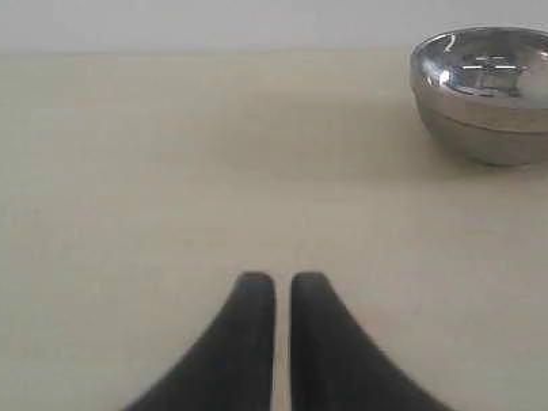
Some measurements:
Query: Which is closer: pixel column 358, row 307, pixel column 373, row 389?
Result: pixel column 373, row 389
